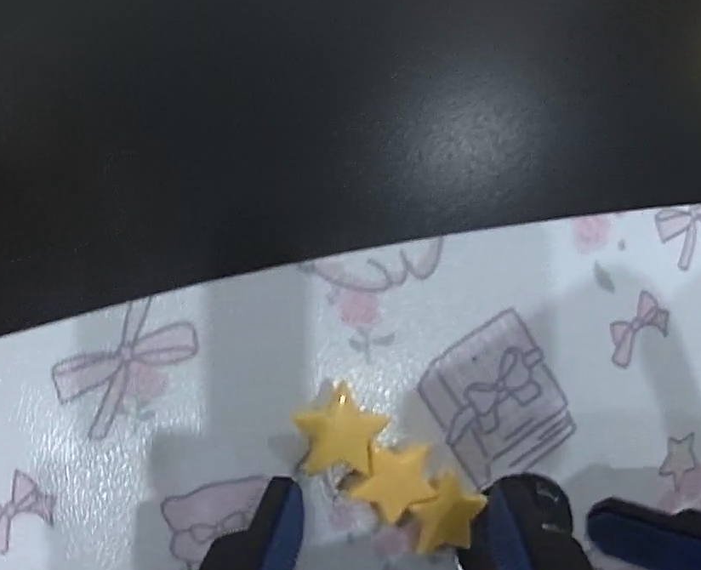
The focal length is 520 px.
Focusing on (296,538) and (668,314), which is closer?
(296,538)

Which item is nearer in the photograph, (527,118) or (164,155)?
(164,155)

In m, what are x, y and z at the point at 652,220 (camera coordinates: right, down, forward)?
(0.102, -0.025, 0.156)

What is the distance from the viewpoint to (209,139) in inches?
5.39

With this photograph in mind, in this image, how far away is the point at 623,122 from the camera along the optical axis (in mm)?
162

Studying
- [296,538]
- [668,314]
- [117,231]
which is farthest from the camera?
[668,314]

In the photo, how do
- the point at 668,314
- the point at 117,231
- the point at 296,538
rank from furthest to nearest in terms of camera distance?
the point at 668,314, the point at 117,231, the point at 296,538

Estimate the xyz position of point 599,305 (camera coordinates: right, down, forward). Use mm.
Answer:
(76, 5, 147)

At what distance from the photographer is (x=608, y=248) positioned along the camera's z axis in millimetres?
151

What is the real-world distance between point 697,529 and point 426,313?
0.090 m

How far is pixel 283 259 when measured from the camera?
0.441 ft

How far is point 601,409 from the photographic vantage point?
0.141 metres

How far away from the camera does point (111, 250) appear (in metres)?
0.128

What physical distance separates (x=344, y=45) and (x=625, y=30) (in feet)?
0.383

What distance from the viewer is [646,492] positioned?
14.0cm

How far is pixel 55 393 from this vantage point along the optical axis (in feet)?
0.390

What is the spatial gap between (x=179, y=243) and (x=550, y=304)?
104 mm

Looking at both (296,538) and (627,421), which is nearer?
(296,538)

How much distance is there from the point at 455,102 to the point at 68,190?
0.375 feet

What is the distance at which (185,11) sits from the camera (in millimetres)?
143

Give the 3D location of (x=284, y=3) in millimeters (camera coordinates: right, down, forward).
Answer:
(-22, -90, 148)

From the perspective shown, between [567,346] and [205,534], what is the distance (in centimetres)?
11.4

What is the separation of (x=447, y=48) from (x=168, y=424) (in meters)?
0.137
